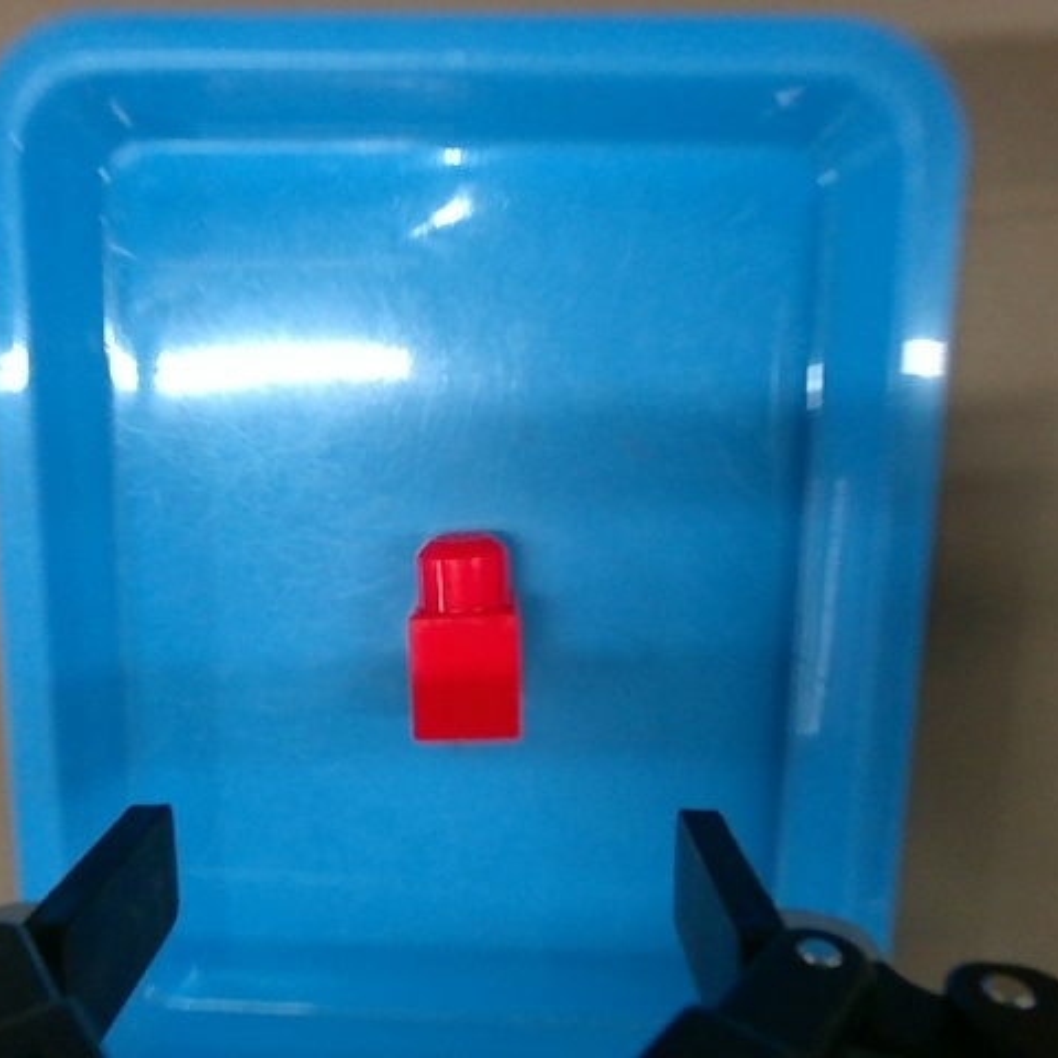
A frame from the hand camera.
Q1. If I'm looking through this camera, how far away is the red block?
A1. Around 9.5 inches

Q2. If I'm looking through this camera, how far away is the blue tray?
A2. Around 10.0 inches

Q3. How much does the red block measure along its longest side?
A3. Around 2.3 inches

Q4. the red block broader than 0.57 inches
Return a boolean.
A4. True

